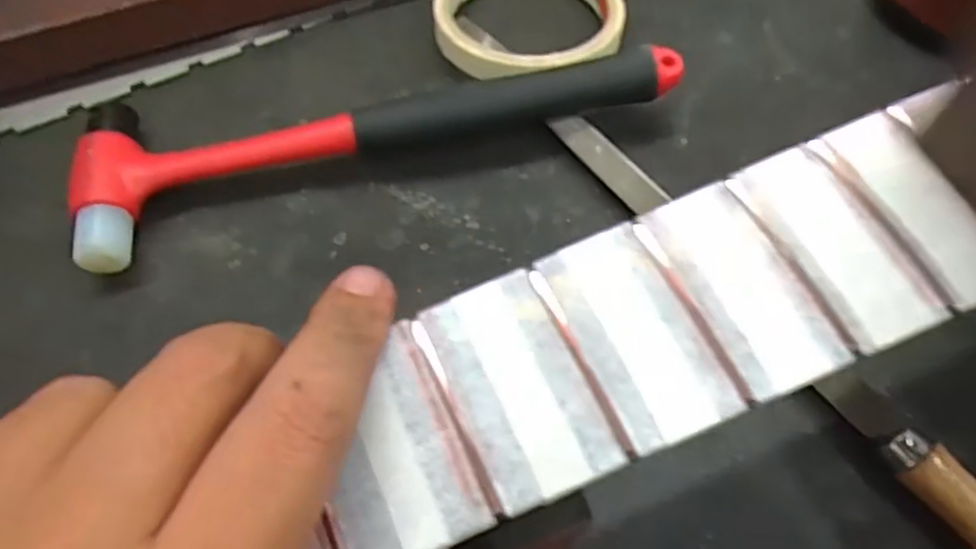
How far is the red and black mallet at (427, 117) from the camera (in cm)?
28.9
